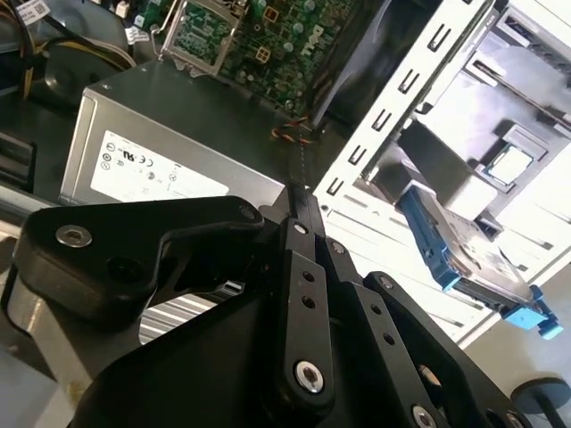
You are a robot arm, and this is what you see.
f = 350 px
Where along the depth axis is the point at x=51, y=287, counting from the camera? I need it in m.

roughly 0.066 m

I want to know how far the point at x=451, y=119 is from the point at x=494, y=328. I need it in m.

roughly 1.770 m

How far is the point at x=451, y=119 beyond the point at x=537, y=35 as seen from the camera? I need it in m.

roughly 0.054 m

